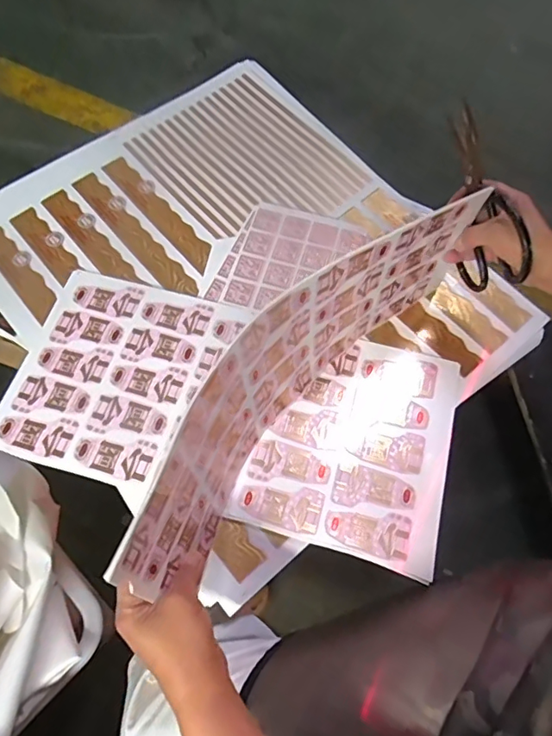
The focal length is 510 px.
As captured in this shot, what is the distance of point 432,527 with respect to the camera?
52.4cm

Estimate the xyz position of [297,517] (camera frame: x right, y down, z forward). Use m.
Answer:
(0.022, 0.156, 0.528)

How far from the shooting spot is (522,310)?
2.120 ft

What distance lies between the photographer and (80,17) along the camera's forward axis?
159.8 centimetres

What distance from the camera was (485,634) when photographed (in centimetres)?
40.1

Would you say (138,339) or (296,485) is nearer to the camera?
(296,485)

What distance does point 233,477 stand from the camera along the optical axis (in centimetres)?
55.3

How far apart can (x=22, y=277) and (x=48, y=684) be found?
50.0 cm

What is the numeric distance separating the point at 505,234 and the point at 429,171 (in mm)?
1186

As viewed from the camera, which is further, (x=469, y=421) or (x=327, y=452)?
(x=469, y=421)

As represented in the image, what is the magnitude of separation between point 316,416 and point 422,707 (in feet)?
0.949

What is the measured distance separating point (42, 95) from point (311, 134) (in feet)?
3.713

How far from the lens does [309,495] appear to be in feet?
1.769

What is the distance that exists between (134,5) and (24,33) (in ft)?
1.316

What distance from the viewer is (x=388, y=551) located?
0.515 m

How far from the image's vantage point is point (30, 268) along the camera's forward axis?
2.154 feet

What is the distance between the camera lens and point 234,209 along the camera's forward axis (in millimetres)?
708

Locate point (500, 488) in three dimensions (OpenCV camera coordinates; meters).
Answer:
(0.464, 0.248, 1.046)

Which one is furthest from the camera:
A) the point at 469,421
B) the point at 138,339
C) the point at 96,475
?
the point at 469,421

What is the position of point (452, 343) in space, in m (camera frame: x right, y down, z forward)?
(0.215, -0.030, 0.619)

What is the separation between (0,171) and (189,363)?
3.587ft

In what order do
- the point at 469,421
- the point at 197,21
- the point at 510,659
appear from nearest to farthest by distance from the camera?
1. the point at 510,659
2. the point at 469,421
3. the point at 197,21

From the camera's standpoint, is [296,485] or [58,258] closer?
[296,485]
